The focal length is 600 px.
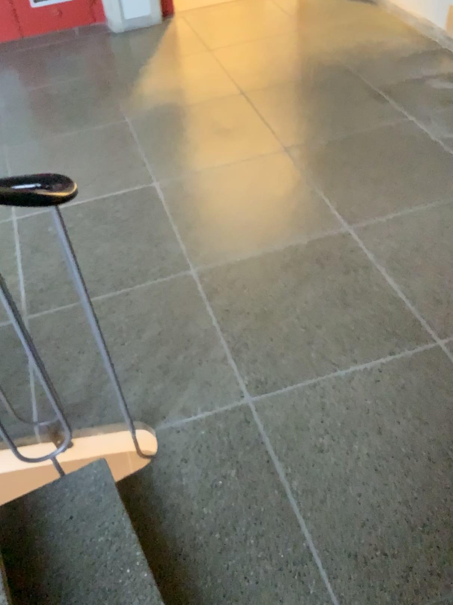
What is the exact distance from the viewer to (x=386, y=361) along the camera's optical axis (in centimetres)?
199

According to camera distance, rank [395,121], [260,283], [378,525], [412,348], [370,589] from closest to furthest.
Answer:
1. [370,589]
2. [378,525]
3. [412,348]
4. [260,283]
5. [395,121]

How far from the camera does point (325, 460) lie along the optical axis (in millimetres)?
1751

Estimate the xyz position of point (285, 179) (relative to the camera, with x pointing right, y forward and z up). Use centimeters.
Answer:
(28, 283, 57)

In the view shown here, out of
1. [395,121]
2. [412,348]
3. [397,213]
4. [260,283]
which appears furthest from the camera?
[395,121]

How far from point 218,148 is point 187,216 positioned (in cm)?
59

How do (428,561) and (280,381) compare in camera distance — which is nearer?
(428,561)

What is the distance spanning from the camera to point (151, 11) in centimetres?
439

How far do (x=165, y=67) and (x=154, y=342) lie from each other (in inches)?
94.3

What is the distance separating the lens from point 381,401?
1885 millimetres

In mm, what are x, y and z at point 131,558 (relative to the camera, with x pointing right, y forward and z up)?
(-229, 1442, -618)

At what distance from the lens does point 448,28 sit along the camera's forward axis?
141 inches

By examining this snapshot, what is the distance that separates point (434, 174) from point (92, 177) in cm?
162

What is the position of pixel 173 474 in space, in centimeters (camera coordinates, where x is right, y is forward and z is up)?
(-16, 177, -51)

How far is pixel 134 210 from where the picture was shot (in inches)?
108

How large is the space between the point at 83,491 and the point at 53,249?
4.28ft

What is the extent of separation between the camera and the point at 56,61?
410 cm

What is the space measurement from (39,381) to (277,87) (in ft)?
7.86

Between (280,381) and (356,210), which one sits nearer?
(280,381)

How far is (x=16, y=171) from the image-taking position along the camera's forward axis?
309cm

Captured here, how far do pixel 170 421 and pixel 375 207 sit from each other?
1331 millimetres

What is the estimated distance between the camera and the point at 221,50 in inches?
158

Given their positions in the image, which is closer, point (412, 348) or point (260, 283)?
point (412, 348)
